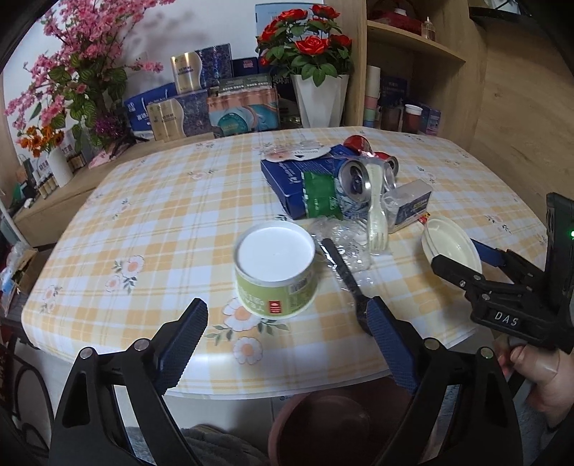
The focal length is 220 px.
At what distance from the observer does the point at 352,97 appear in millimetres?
557

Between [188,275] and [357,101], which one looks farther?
[357,101]

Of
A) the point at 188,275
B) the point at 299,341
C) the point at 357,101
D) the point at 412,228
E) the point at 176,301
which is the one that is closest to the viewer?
the point at 299,341

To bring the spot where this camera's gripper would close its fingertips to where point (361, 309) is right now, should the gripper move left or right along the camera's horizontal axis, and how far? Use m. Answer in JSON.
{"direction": "right", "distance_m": 0.069}

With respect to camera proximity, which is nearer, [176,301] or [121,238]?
[176,301]

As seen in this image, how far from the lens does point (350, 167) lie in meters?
0.232

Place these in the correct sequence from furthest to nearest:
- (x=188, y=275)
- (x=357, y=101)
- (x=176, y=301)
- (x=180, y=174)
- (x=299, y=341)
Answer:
(x=357, y=101)
(x=180, y=174)
(x=188, y=275)
(x=176, y=301)
(x=299, y=341)

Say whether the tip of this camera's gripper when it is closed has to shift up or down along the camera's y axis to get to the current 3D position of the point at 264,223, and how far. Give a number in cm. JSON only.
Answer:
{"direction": "up", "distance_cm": 4.9}

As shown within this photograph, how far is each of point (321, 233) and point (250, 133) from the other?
452mm

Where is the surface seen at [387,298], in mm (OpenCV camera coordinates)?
(104, 61, 203)

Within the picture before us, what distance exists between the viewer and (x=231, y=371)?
163 millimetres

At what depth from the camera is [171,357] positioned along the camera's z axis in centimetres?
6.8

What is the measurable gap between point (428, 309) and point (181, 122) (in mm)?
852

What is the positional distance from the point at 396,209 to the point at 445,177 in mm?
284

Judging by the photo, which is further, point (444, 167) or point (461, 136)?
point (461, 136)

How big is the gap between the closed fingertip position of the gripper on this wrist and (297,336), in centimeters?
7.4

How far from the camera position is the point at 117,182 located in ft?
1.419

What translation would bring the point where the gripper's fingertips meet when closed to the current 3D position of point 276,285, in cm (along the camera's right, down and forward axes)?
(-0.6, 0.2, 3.7)

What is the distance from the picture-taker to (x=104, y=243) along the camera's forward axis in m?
0.276

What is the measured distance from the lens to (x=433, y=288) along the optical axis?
0.203m

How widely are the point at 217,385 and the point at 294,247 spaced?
0.475 feet

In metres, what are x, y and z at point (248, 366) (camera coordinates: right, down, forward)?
(-0.032, 0.111, 0.166)

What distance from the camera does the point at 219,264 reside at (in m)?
0.242

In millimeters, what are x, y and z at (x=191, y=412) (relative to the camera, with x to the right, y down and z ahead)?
(-282, 522, 463)

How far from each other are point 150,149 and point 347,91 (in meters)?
0.721

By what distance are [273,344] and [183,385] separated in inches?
3.91

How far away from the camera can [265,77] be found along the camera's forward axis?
596mm
